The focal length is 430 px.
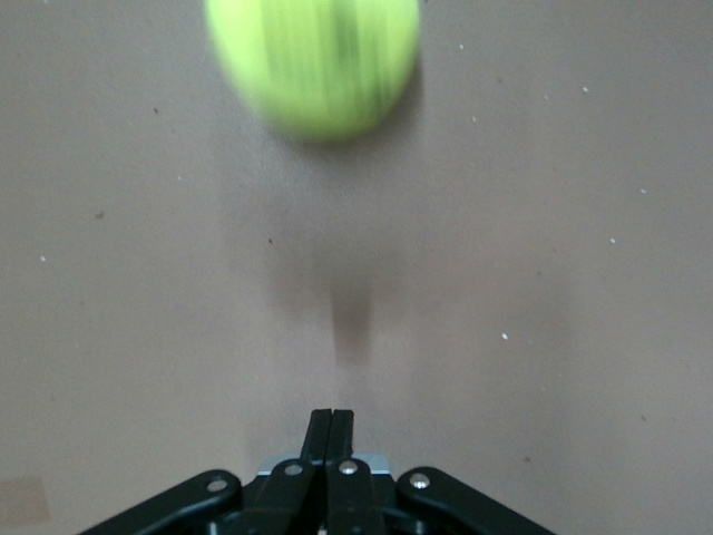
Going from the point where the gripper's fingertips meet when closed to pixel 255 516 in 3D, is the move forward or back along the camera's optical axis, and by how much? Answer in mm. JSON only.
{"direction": "back", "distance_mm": 74}

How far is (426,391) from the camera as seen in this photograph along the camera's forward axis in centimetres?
19.6

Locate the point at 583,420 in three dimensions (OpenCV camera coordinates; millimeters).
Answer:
(104, 69, 199)

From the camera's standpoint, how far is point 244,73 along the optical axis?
0.177m

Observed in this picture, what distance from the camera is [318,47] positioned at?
0.175m

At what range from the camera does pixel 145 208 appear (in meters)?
0.184

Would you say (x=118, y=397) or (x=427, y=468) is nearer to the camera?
(x=427, y=468)

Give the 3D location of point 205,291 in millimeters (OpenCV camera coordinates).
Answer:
(-68, 8, 189)

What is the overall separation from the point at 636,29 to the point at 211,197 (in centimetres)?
19.1

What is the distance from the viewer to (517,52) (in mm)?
178

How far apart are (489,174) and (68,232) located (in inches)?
7.19

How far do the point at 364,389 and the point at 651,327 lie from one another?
0.434 feet

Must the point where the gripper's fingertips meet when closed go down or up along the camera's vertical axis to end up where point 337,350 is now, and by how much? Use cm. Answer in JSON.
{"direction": "up", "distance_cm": 2.7}

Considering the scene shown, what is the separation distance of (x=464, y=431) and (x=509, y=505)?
0.145ft

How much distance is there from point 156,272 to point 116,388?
57 mm

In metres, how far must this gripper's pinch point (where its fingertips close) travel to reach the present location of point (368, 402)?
0.035

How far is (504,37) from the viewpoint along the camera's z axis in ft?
0.580

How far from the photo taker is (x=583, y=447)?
20.0 centimetres

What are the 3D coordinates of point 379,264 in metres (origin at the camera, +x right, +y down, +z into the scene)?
(0.008, -0.003, 0.188)

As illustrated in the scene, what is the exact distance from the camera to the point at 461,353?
0.194 metres

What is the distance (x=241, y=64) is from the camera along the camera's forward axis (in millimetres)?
176

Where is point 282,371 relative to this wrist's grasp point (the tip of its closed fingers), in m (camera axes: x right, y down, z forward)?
(-0.024, -0.018, 0.030)

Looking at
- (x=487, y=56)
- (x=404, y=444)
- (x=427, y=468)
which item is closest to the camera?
(x=427, y=468)

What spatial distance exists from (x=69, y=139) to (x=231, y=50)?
0.078 metres

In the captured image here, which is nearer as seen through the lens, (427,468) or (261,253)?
(427,468)

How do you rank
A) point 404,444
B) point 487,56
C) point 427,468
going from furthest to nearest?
point 404,444
point 487,56
point 427,468
